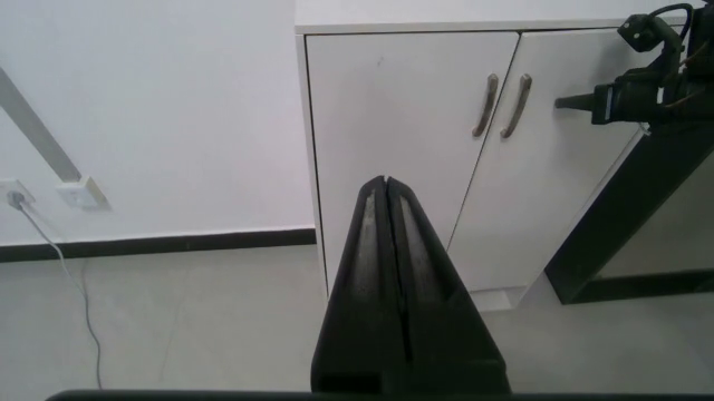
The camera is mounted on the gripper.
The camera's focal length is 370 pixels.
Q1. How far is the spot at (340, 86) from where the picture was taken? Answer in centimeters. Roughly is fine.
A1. The range from the camera to the spot at (340, 86) is 42 cm.

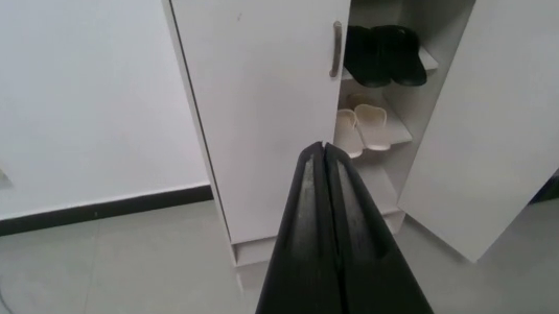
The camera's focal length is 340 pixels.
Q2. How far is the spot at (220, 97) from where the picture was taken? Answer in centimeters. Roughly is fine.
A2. The range from the camera to the spot at (220, 97) is 53 cm.

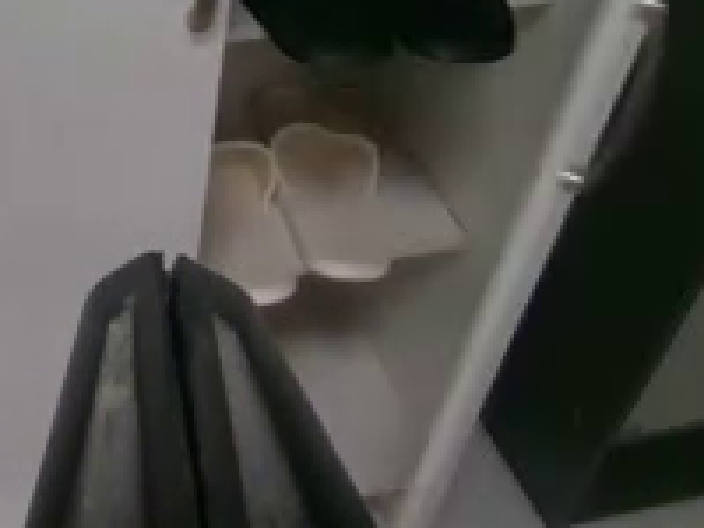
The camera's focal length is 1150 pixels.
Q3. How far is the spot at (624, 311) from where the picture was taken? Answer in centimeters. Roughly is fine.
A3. The range from the camera to the spot at (624, 311) is 97 cm.

